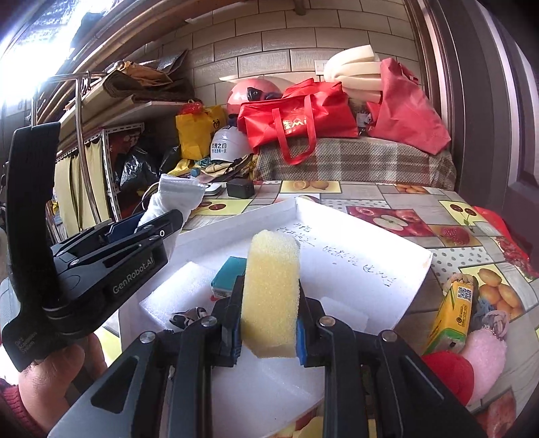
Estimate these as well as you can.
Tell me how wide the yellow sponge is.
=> Around 2.4 centimeters
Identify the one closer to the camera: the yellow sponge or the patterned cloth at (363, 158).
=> The yellow sponge
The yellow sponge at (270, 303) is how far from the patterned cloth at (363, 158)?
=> Around 65.4 centimeters
